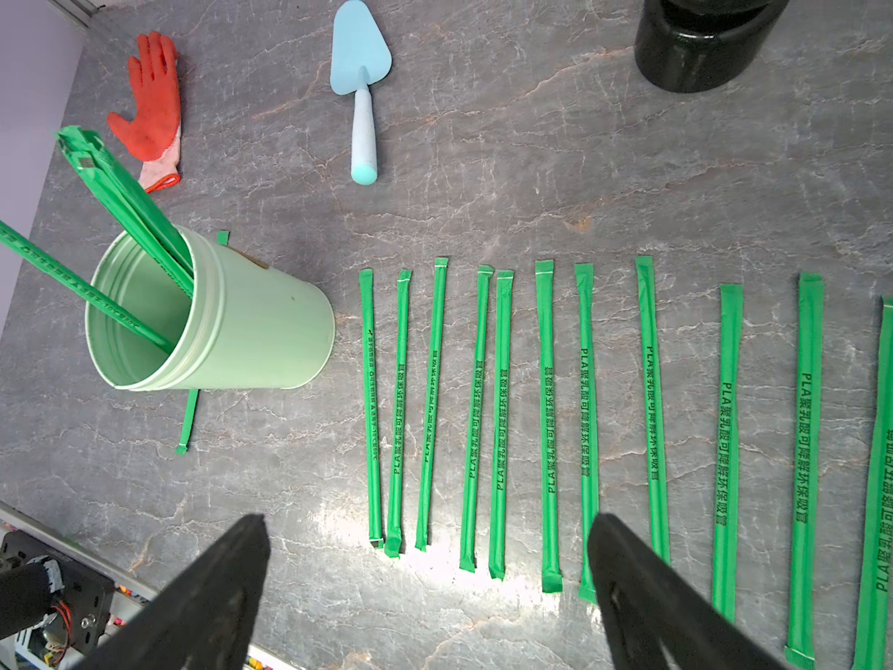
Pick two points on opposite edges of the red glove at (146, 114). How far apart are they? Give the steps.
Real size ≈ 15.0 cm
Edge pixels: (132, 154), (173, 43)
Size in the image = √((173 − 132)² + (154 − 43)²) = 118 px
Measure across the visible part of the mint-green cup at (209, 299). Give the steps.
Real size ≈ 10.2 cm
Edge pixels: (208, 241), (211, 388)
Size in the image = √((211 − 208)² + (388 − 241)²) = 147 px
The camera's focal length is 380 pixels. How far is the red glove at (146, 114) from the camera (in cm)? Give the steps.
Depth = focal length × real size ÷ size in the image = 380 × 15.0 ÷ 118 = 48.3 cm
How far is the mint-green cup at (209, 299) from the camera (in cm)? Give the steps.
Depth = focal length × real size ÷ size in the image = 380 × 10.2 ÷ 147 = 26.4 cm
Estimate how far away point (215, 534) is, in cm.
38.5
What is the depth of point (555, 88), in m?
0.340
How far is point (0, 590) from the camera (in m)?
0.391
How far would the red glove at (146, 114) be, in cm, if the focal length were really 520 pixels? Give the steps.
Depth = focal length × real size ÷ size in the image = 520 × 15.0 ÷ 118 = 66.1 cm
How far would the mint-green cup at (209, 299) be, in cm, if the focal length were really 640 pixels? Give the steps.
Depth = focal length × real size ÷ size in the image = 640 × 10.2 ÷ 147 = 44.4 cm
